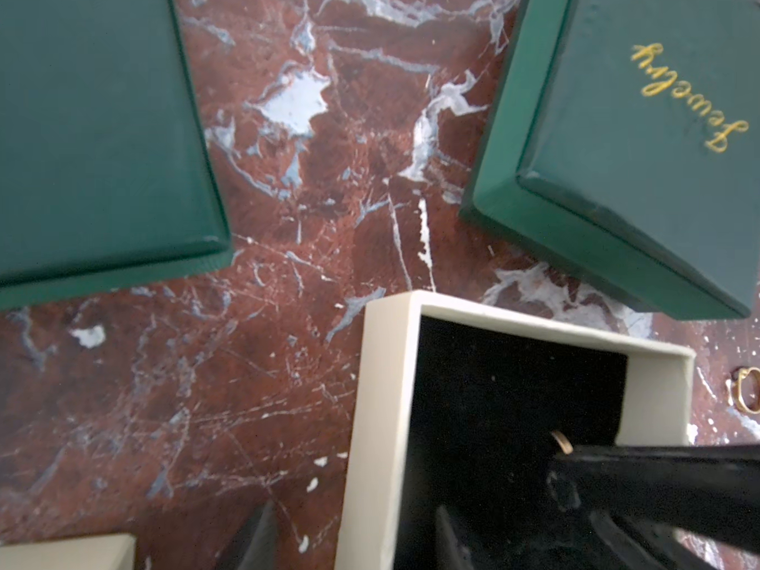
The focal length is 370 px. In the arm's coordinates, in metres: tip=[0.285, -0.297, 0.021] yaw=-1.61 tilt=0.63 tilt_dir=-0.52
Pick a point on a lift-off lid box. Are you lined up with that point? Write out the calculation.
Lift-off lid box: at (382, 416)
Going straight down, the gripper lands at: (358, 526)
Error right in the image ≈ 0.002 m
Error up in the image ≈ 0.028 m
Image right, in the arm's axes = (cos(yaw), sin(yaw)) = (cos(-1.61), sin(-1.61)) = (-0.039, -0.999)
Image up, in the arm's axes = (-sin(yaw), cos(yaw)) = (0.999, -0.039)
Move = error right * image right + error up * image up = 0.002 * (-0.039, -0.999) + 0.028 * (0.999, -0.039) = (0.028, -0.003) m
Goal = tip + move = (0.285, -0.297) + (0.028, -0.003) = (0.313, -0.300) m
Length of the move = sqrt(0.028^2 + (-0.003)^2) = 0.028 m
Lined up (within 0.02 m)? 0.028 >= 0.02, so no
